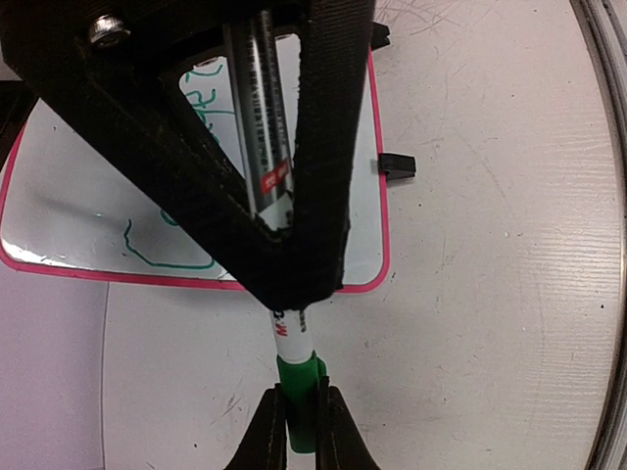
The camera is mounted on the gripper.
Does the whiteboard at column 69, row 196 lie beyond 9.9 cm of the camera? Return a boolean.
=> true
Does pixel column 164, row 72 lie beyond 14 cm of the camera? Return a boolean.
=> false
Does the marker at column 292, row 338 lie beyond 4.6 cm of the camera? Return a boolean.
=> true
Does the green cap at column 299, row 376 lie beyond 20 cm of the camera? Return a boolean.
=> false
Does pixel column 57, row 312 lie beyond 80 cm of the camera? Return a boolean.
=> false
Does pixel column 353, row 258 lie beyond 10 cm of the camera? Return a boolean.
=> true
